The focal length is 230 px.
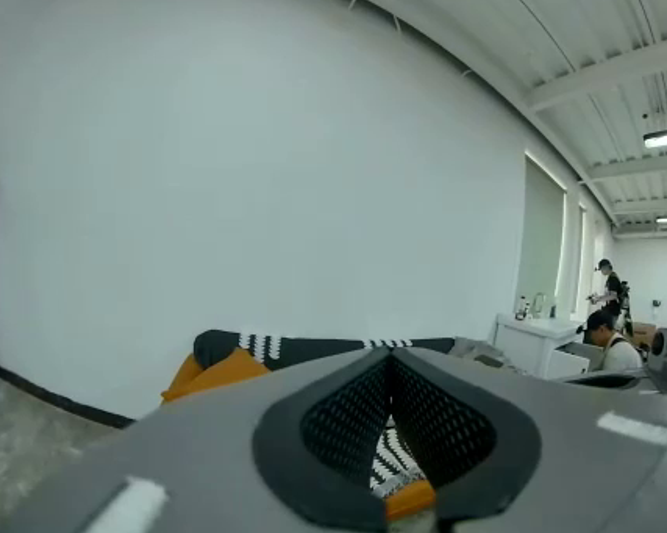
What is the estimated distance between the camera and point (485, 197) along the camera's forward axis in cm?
142.7

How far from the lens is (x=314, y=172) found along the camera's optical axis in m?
1.074

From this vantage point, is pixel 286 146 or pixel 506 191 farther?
pixel 506 191

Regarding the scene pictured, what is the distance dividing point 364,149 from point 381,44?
0.793 meters

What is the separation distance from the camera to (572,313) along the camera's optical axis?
231.2cm

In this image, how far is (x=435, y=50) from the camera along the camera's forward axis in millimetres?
1200

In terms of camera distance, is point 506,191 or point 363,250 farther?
point 506,191

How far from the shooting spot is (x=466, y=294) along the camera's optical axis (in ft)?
4.670

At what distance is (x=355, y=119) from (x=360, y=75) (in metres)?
0.300

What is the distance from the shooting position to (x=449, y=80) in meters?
1.256

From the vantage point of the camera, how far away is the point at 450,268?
1.364 metres

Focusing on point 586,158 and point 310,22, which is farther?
point 586,158

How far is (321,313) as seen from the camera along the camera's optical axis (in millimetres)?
1141

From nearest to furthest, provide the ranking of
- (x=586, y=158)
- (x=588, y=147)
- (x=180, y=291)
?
(x=180, y=291) → (x=588, y=147) → (x=586, y=158)

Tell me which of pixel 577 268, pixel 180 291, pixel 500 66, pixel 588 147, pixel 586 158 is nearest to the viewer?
pixel 180 291

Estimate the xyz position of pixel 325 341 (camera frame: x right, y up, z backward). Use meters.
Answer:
(-0.043, -0.356, -1.131)

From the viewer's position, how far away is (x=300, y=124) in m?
1.028

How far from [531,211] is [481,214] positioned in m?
1.076

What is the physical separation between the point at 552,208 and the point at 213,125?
3.387 meters

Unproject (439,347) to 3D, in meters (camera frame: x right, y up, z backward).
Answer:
(0.610, -0.504, -1.289)

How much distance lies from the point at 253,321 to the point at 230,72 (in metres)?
1.147

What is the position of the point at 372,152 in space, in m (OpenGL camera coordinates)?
(0.190, 0.606, -1.147)

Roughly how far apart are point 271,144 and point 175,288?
73.5 cm
